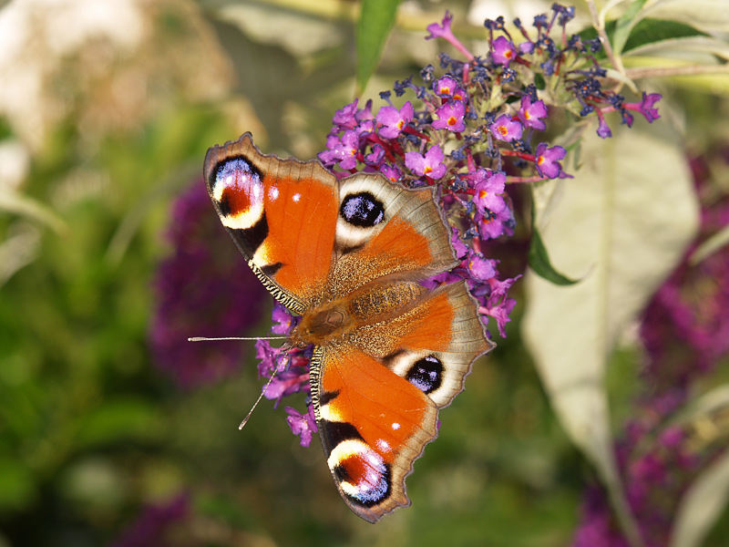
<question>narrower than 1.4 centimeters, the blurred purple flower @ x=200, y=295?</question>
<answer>no</answer>
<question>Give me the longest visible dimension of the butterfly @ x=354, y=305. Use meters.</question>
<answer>The estimated length of the butterfly @ x=354, y=305 is 0.062 meters.</answer>
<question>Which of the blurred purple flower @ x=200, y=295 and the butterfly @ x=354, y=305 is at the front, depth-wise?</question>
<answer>In this photo, of the blurred purple flower @ x=200, y=295 and the butterfly @ x=354, y=305, the one closer to the camera is the butterfly.</answer>
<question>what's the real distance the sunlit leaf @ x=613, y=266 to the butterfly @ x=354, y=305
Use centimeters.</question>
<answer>The actual distance between the sunlit leaf @ x=613, y=266 and the butterfly @ x=354, y=305 is close to 5.9 centimeters.</answer>
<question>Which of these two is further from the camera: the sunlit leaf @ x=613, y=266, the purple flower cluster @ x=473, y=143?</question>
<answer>Between the sunlit leaf @ x=613, y=266 and the purple flower cluster @ x=473, y=143, the one lying at greater depth is the sunlit leaf.</answer>
